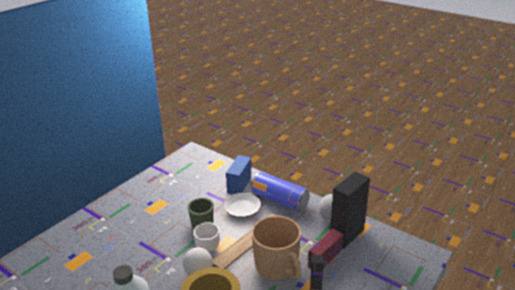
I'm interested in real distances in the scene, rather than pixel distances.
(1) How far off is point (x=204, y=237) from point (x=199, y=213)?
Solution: 5 centimetres
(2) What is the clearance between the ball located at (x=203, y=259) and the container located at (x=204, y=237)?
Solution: 3 centimetres
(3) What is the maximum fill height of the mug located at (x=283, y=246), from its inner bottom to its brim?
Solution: 8 centimetres
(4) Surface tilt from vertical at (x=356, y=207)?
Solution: 0 deg
